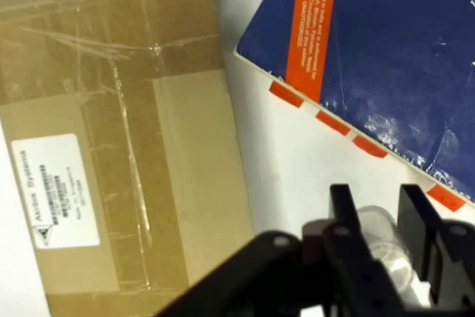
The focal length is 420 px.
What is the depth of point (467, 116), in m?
0.280
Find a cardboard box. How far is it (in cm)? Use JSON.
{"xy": [101, 40], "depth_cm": 25.6}
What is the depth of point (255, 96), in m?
0.315
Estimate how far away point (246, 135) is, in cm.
32.1
